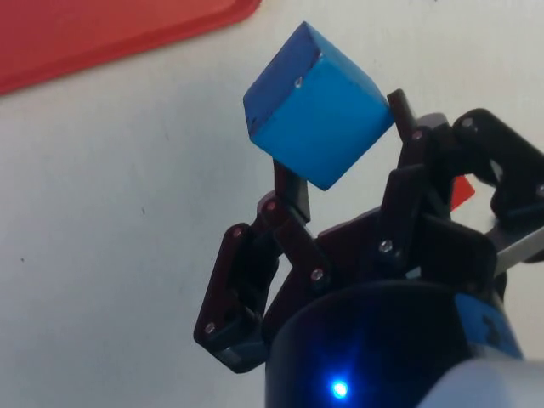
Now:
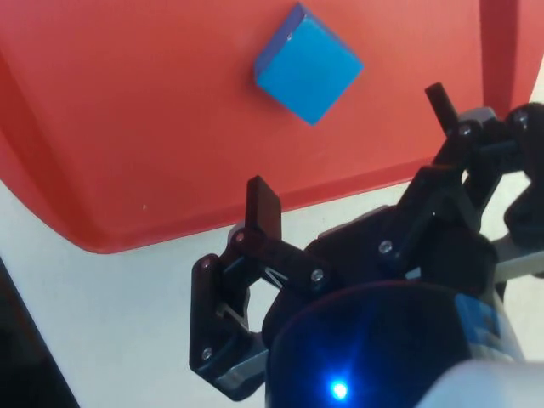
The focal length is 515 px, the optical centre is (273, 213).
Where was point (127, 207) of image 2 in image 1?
out of view
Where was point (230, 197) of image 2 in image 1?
out of view
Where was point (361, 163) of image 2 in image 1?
[125, 23]
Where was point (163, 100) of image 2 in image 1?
out of view
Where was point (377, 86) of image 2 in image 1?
out of view
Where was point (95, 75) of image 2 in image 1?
out of view
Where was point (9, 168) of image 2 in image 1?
out of view
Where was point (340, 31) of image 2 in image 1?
out of view
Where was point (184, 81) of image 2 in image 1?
out of view
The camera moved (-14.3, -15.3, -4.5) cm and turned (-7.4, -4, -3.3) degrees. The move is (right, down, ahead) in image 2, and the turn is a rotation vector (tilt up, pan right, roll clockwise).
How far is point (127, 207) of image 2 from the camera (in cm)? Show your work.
Same point in image 1: out of view, so can't triangulate
Depth by eye ≈ 42.1 cm
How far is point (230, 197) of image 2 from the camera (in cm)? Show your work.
Same point in image 1: out of view, so can't triangulate
Depth by eye ≈ 42.2 cm
